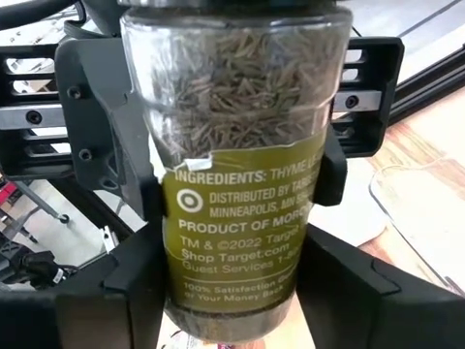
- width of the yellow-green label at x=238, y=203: 34 mm
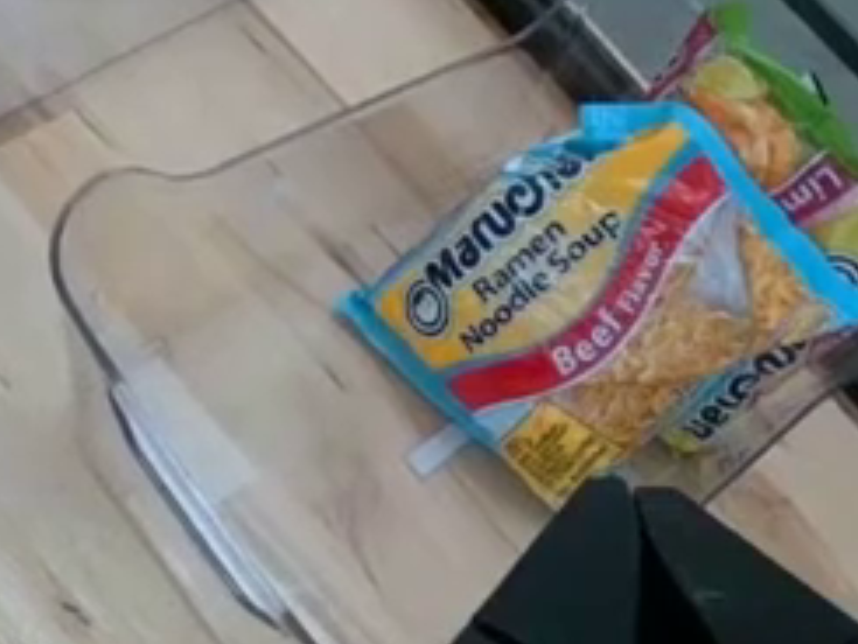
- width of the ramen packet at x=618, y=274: 131 mm
